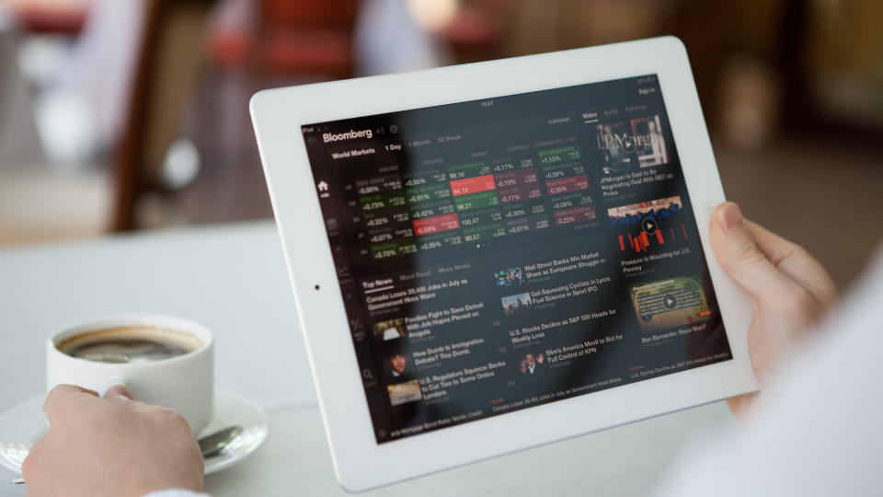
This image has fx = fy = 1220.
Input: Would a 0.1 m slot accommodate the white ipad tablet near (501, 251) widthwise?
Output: no
